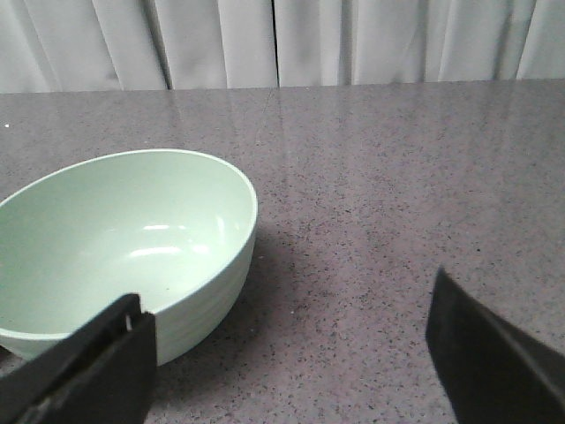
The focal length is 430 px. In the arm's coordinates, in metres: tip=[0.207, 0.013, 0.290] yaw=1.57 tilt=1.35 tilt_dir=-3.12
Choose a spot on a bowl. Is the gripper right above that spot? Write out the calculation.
Bowl: at (116, 239)
Spot straight below the gripper: below the image
Gap right in the image ≈ -0.164 m
Gap up in the image ≈ 0.227 m
Image right, in the arm's axes = (cos(yaw), sin(yaw)) = (cos(1.57), sin(1.57)) = (0.001, 1.000)
Image up, in the arm's axes = (-sin(yaw), cos(yaw)) = (-1.000, 0.001)
Move = gap right × image right + gap up × image up = -0.164 × (0.001, 1.000) + 0.227 × (-1.000, 0.001) = (-0.227, -0.164) m
Goal = tip + move = (0.207, 0.013) + (-0.227, -0.164) = (-0.020, -0.151) m
Distance to move = √((-0.227)² + (-0.164)²) = 0.280 m
Lined up (within 0.02 m)? 0.280 ≥ 0.02, so no
